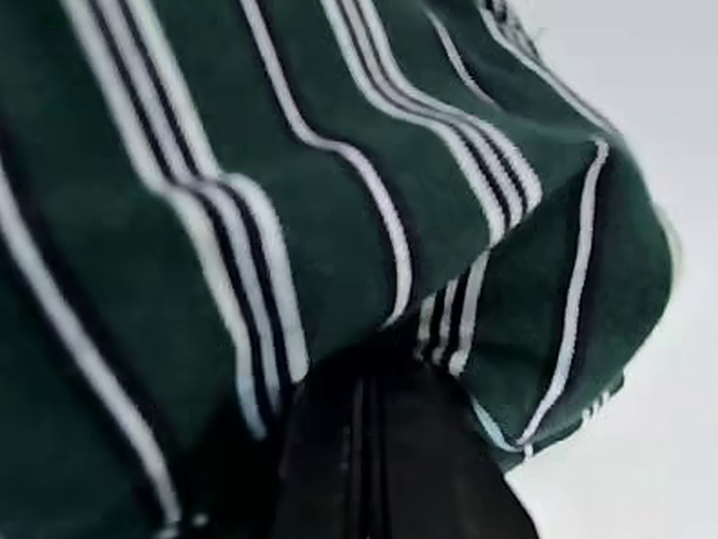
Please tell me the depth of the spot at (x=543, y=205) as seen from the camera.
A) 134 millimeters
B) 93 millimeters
B
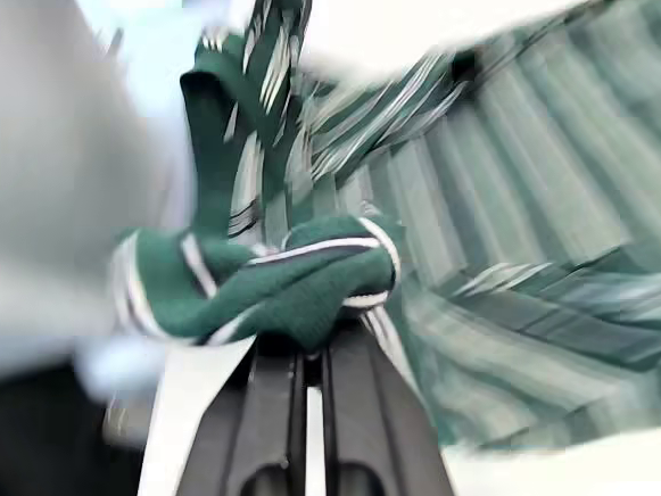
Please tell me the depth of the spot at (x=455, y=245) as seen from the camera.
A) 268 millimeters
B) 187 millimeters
B
